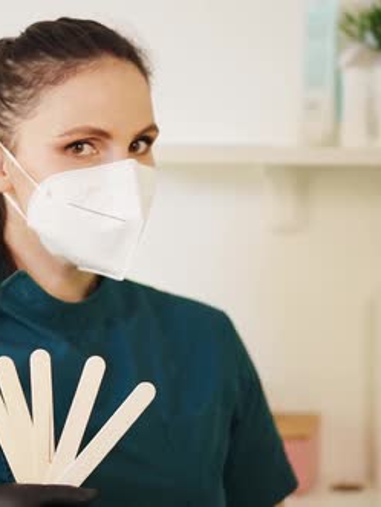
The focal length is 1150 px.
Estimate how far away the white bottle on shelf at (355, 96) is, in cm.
164.4
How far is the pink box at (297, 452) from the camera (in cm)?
170.2
